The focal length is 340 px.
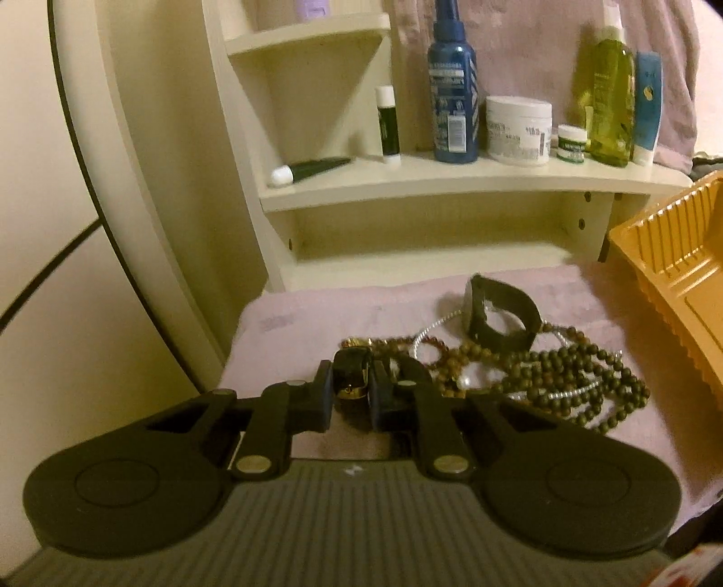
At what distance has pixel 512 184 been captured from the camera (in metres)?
0.243

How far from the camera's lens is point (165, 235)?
349mm

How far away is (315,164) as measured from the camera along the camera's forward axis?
0.281 metres

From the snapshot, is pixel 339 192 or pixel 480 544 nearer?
pixel 480 544

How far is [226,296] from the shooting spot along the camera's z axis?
0.449m

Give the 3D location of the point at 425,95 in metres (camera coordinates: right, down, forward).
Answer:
(0.065, -0.175, 0.271)

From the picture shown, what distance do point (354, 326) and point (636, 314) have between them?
250mm

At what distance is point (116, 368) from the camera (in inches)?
12.72

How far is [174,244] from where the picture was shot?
37.9 cm

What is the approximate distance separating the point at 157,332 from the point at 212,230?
163 mm

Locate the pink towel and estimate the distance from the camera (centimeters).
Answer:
(293, 325), 26.8 centimeters

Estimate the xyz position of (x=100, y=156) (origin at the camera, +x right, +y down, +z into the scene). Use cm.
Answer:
(-27.5, -14.1, 26.8)

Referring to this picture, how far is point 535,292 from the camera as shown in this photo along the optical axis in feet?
0.864

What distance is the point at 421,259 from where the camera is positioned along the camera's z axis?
336 mm

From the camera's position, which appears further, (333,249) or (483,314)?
(333,249)

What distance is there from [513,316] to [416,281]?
0.318 ft

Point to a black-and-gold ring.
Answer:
(351, 377)

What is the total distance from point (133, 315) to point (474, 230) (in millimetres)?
425

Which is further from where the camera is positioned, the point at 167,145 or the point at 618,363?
the point at 167,145
